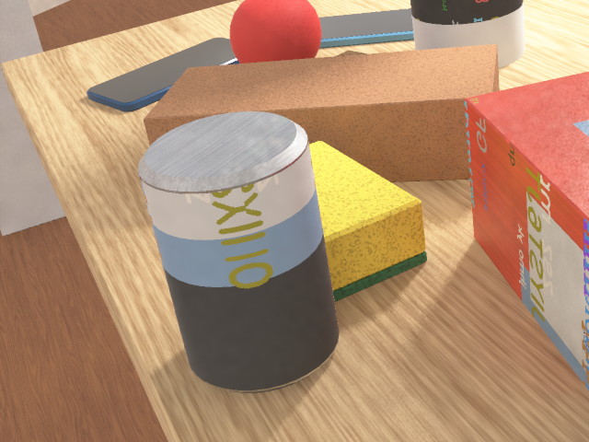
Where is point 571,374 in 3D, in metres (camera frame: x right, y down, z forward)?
(0.119, 0.066, 0.396)

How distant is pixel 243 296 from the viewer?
0.389m

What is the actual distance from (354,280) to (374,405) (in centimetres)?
8.9

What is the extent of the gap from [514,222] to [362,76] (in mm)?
201

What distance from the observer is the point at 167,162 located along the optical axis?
0.385 metres

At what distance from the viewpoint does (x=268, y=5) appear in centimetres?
73.7

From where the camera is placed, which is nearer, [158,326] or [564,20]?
[158,326]

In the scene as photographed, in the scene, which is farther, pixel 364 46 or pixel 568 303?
pixel 364 46

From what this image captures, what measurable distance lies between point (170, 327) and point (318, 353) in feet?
0.311

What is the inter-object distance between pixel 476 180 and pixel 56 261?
200.1 centimetres

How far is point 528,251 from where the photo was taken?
1.380 ft

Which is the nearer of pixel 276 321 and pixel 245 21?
pixel 276 321

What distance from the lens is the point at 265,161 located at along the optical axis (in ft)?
1.217

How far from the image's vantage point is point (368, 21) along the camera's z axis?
851mm

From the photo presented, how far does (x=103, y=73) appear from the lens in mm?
867

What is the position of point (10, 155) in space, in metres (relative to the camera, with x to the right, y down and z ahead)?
(-0.748, -0.173, 2.434)

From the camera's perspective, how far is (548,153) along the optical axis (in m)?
0.398

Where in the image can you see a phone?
[159, 75]
